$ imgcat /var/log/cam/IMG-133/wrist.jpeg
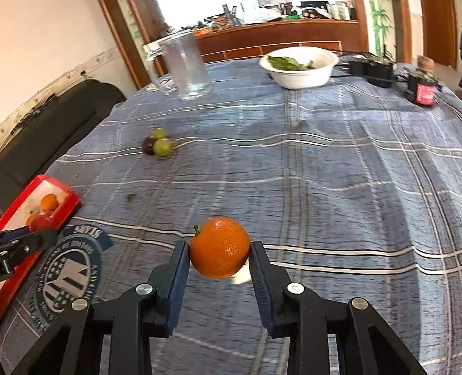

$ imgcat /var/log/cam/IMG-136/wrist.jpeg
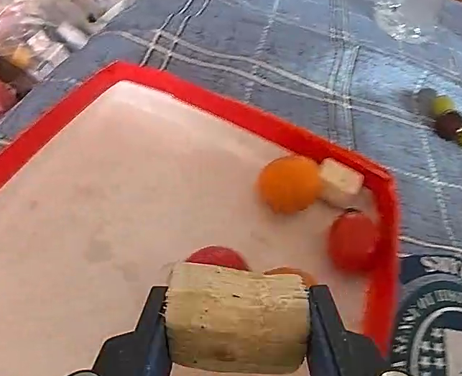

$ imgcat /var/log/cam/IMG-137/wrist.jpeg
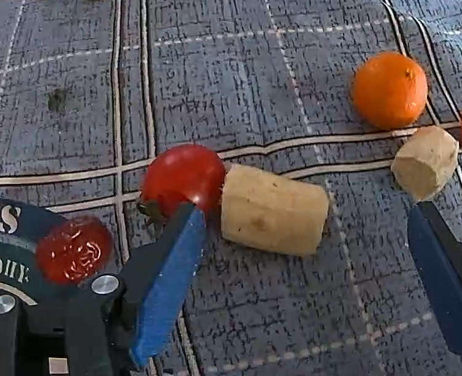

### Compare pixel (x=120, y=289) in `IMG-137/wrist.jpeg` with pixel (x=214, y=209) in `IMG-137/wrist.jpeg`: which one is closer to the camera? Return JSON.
{"estimate": "pixel (x=120, y=289) in `IMG-137/wrist.jpeg`"}

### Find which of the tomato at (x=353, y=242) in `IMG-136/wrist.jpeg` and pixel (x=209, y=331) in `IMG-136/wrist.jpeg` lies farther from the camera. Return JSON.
{"estimate": "tomato at (x=353, y=242) in `IMG-136/wrist.jpeg`"}

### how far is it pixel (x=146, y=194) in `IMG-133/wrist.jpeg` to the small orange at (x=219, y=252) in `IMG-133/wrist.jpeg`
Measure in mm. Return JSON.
{"estimate_mm": 175}

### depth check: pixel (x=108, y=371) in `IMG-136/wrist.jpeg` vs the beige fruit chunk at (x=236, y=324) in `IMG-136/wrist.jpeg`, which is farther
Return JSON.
{"estimate": "beige fruit chunk at (x=236, y=324) in `IMG-136/wrist.jpeg`"}

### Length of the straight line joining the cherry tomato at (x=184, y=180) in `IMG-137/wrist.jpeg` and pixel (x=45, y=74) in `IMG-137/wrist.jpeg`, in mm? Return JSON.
{"estimate_mm": 106}

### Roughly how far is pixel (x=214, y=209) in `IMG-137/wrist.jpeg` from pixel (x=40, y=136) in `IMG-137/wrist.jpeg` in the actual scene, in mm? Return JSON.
{"estimate_mm": 92}

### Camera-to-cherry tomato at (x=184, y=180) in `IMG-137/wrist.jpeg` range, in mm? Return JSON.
{"estimate_mm": 129}

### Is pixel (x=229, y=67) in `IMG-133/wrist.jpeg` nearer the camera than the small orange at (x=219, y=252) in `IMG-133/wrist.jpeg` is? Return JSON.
{"estimate": false}

